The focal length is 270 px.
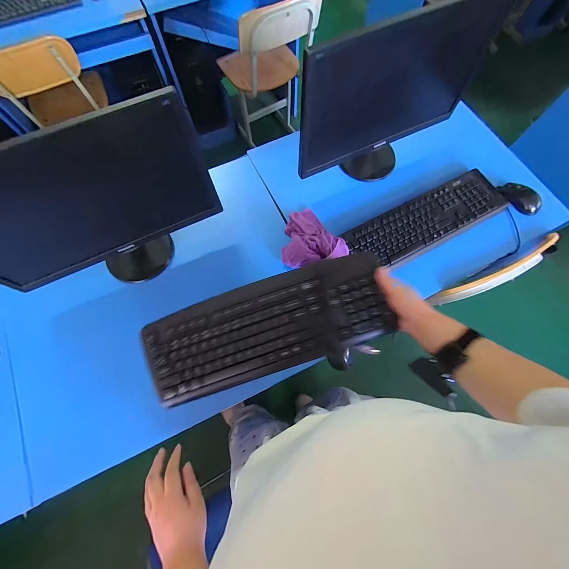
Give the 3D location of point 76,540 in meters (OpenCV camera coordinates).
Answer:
(-1.043, 1.284, 1.357)

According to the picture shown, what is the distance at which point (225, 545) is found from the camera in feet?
0.721

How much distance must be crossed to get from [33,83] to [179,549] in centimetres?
158.8

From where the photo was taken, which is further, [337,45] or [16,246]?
[16,246]

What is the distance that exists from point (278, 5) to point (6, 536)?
2.510 meters

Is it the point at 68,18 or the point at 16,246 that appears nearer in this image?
the point at 16,246

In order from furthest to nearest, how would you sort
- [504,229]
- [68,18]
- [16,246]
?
[68,18] → [504,229] → [16,246]

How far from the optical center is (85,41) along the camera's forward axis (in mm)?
1098

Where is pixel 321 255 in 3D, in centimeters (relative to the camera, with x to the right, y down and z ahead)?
(8.4, -6.6, 61.8)

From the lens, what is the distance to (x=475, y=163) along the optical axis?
2.511 feet

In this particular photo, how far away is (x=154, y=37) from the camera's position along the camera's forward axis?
114.4cm

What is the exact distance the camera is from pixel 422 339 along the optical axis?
453 mm

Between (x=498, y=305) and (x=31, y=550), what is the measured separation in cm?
281.9

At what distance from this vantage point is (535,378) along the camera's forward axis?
1.174 ft

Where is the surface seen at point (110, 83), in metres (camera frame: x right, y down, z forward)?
(-0.902, -1.042, 1.400)

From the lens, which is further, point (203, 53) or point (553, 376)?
point (203, 53)

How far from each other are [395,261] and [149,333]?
1.849 feet

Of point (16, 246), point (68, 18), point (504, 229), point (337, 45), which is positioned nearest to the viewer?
point (337, 45)

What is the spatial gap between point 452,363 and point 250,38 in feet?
4.421

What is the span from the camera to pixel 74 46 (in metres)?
1.102

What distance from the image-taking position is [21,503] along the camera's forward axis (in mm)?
512

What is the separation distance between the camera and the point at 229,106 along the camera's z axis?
1563 mm

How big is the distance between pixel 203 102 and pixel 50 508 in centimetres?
222.9
